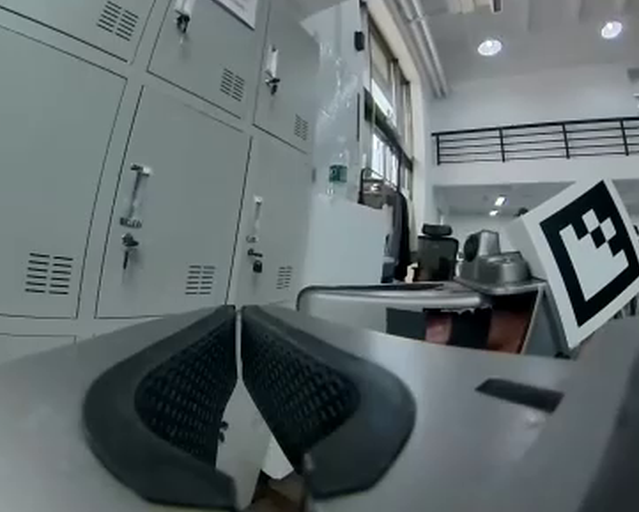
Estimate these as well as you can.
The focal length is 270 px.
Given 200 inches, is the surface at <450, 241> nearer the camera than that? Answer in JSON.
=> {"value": true}
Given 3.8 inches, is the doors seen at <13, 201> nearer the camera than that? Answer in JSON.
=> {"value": false}
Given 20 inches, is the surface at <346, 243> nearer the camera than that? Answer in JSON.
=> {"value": false}
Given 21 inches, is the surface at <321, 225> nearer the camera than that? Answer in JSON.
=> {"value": false}
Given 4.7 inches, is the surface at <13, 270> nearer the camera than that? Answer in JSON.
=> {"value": false}
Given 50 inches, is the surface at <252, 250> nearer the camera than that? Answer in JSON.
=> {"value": true}
